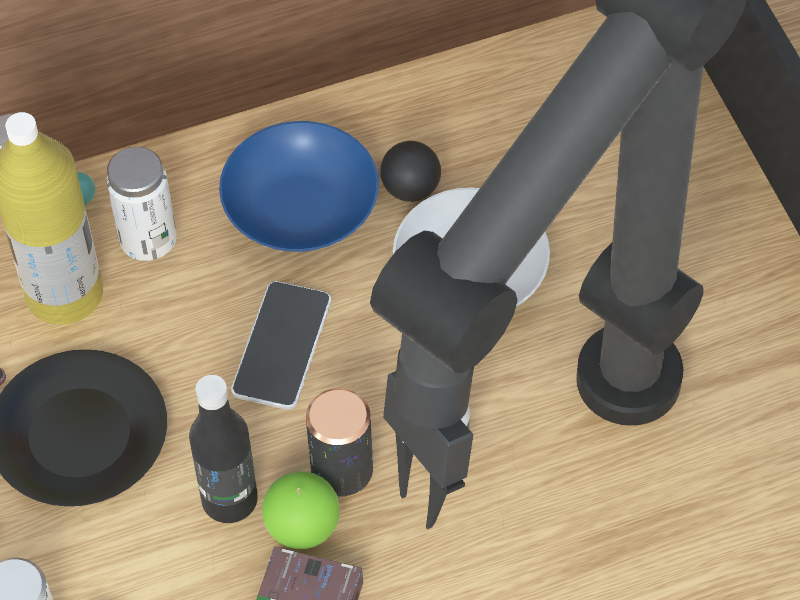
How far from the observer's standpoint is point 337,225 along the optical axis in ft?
8.29

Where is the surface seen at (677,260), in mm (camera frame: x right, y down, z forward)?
(274, -39, 2193)

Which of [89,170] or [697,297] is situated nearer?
[697,297]

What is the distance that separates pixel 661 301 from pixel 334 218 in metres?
0.47

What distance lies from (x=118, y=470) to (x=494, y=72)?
67.8cm

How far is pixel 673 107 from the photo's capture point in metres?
1.94

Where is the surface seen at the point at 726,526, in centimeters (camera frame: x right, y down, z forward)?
(34.2, 23.7, 232.5)

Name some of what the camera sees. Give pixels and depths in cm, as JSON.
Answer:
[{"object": "can", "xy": [340, 440], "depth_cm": 224.8}, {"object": "plate", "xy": [79, 427], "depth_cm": 239.4}]

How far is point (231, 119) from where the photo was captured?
103.10 inches

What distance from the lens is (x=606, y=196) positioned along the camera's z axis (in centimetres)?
255.3

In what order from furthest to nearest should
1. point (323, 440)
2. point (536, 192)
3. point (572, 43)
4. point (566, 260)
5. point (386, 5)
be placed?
point (386, 5) > point (572, 43) > point (566, 260) > point (323, 440) > point (536, 192)

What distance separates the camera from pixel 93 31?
269.2cm

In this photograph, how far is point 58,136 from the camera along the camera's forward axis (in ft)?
9.29

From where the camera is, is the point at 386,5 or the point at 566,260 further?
the point at 386,5

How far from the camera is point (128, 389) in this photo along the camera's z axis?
94.92 inches

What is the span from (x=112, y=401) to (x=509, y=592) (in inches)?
18.96

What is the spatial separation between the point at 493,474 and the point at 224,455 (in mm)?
313

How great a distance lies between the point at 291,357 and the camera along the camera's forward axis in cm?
243.3
